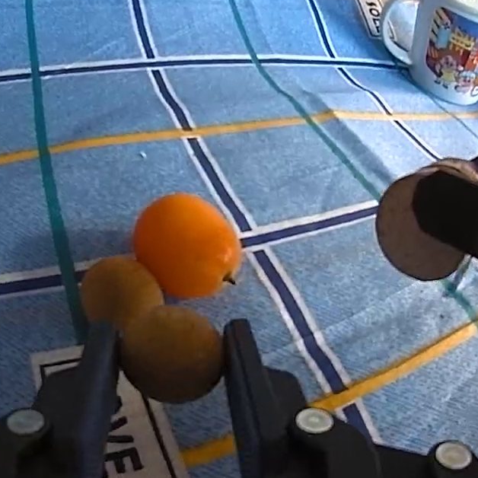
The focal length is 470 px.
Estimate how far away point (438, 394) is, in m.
0.14
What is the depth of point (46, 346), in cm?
15.0
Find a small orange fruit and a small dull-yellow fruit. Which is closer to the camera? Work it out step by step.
Small orange fruit: pixel (185, 243), depth ≈ 15.5 cm
Small dull-yellow fruit: pixel (168, 346), depth ≈ 10.8 cm
Comparison: 10.8 < 15.5
Closer: small dull-yellow fruit
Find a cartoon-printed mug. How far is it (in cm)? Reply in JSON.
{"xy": [464, 27], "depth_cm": 29.0}
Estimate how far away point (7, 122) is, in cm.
24.2
